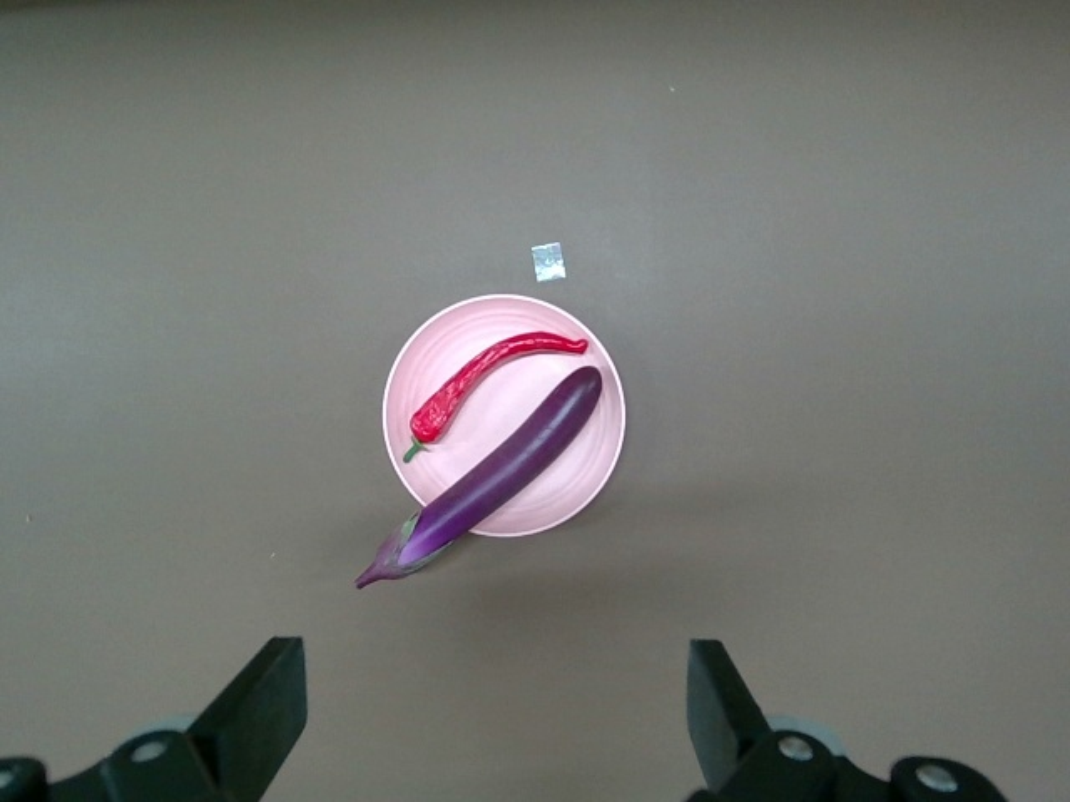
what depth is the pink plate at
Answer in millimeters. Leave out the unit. 529
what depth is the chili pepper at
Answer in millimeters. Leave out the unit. 522
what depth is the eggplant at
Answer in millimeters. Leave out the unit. 488
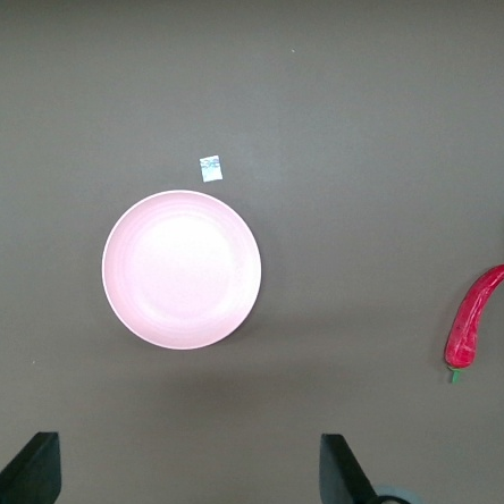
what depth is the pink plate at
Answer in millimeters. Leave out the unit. 565
